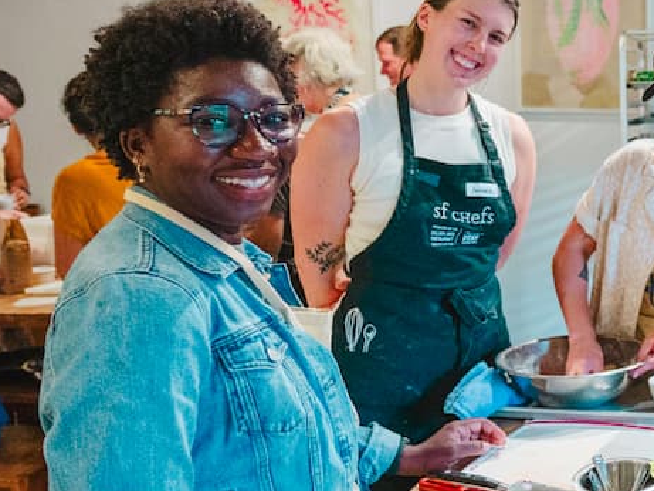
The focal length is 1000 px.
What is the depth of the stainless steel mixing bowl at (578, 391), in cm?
199.6
